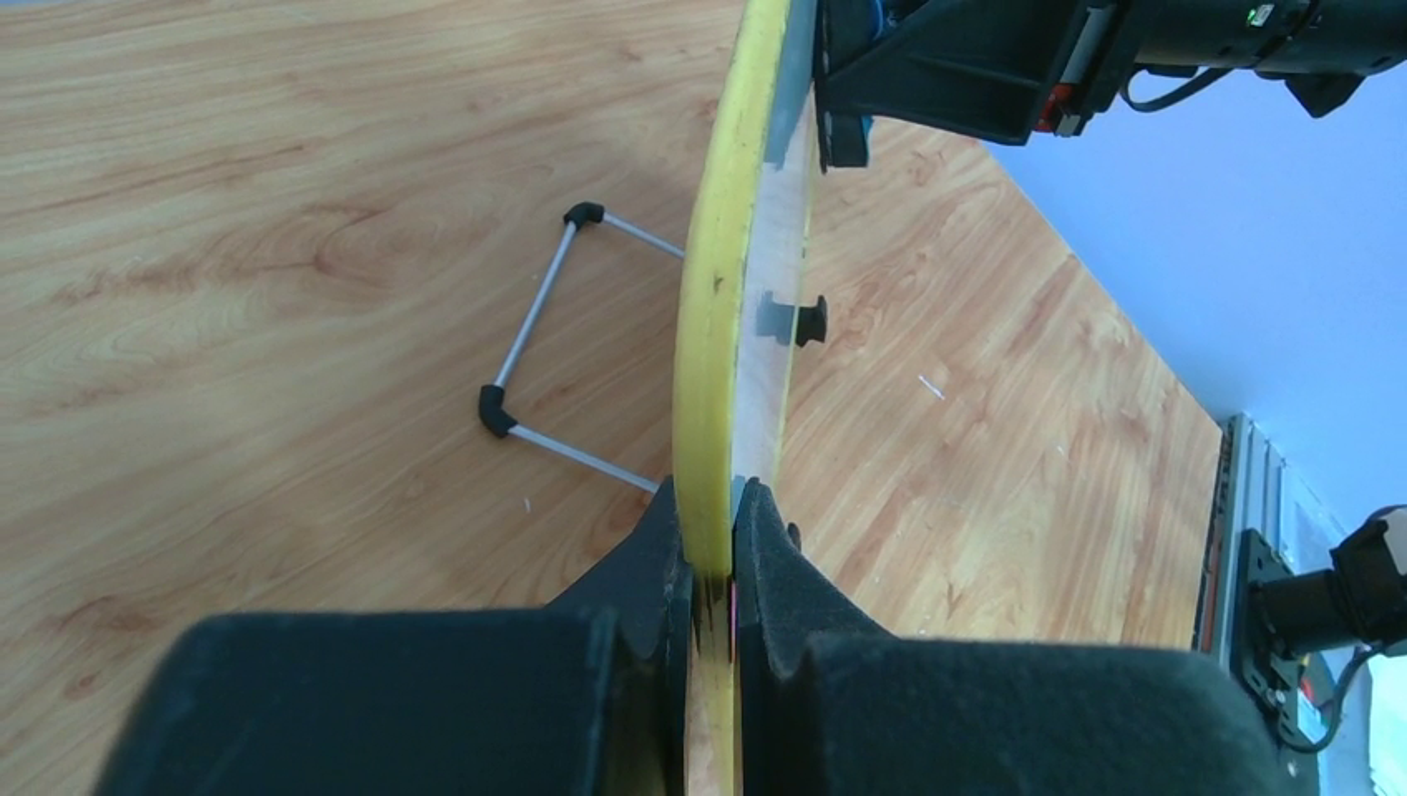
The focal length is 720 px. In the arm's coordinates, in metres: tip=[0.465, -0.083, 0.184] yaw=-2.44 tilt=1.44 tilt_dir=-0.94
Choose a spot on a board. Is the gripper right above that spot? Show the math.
Board: at (735, 252)
Where the gripper would land: (503, 652)
Offset right in the image: about -0.037 m (measured in the arm's xy plane; from this camera angle, the point appears right of the landing spot)
Offset up in the image: about -0.011 m (measured in the arm's xy plane; from this camera angle, the point appears above the landing spot)
Image right, in the arm's axes = (cos(yaw), sin(yaw)) = (cos(-2.44), sin(-2.44)) = (-0.764, -0.645)
Image up, in the arm's axes = (-sin(yaw), cos(yaw)) = (0.645, -0.764)
Move = offset right * image right + offset up * image up = -0.037 * (-0.764, -0.645) + (-0.011) * (0.645, -0.764) = (0.021, 0.032) m
Goal = tip + move = (0.465, -0.083) + (0.021, 0.032) = (0.486, -0.051) m
Length of the move = sqrt(0.021^2 + 0.032^2) = 0.038 m
Lined up (within 0.02 m)? 0.038 >= 0.02, so no
